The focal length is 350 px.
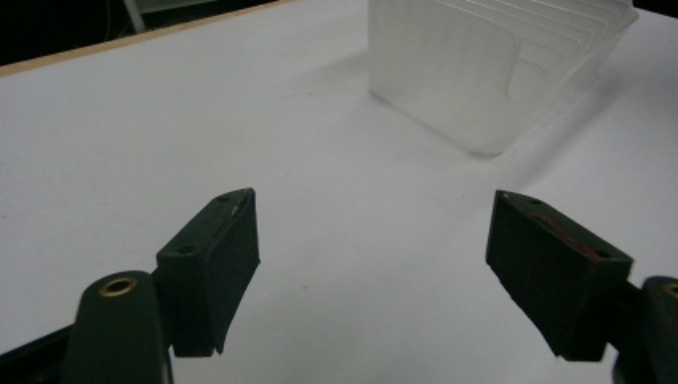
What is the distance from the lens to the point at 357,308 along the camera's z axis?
0.572 ft

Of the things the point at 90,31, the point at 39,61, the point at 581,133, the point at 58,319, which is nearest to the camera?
the point at 58,319

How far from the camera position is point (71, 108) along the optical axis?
27.8 centimetres

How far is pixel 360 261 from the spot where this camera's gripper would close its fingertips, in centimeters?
8.5

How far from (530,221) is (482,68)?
0.492 ft

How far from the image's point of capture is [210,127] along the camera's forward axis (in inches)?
10.39

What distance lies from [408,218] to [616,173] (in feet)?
0.527

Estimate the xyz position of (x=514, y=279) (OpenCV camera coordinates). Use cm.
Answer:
(4.6, 2.3, 9.0)

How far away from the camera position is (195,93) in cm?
29.3

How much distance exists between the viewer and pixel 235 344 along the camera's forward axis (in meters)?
0.162

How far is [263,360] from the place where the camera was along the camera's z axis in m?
0.157

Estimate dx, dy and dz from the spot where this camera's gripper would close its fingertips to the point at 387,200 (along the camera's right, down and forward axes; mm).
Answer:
(21, -2, 108)

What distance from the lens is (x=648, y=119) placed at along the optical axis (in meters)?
0.289

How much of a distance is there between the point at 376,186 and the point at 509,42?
0.110 metres

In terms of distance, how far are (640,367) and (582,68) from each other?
29.4cm

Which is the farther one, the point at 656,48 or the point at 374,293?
the point at 656,48

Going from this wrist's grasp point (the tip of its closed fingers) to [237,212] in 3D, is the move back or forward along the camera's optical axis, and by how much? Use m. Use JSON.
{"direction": "back", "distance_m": 0.028}

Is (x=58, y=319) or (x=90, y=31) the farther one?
(x=90, y=31)

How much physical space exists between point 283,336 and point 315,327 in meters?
0.016

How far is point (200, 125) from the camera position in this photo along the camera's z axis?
0.871ft

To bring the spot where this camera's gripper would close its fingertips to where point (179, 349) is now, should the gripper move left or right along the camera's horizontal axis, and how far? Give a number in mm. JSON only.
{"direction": "left", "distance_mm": 42}

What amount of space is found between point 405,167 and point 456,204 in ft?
0.141

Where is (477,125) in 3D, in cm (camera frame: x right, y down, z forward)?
(9.2, -4.4, 23.1)

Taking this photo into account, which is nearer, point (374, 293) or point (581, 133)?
point (374, 293)

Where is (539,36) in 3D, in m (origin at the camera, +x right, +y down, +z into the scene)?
(0.189, -0.147, 0.324)

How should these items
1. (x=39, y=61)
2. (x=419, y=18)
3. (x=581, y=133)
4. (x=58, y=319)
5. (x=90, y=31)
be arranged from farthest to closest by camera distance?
(x=90, y=31)
(x=39, y=61)
(x=581, y=133)
(x=419, y=18)
(x=58, y=319)

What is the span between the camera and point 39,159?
0.787ft
